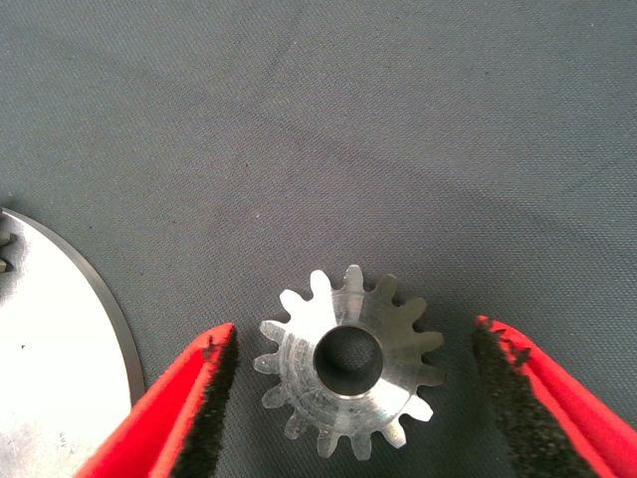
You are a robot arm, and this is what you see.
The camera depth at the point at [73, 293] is 0.107 metres.
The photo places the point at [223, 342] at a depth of 0.080 metres.
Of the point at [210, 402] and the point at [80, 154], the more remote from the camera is the point at [80, 154].
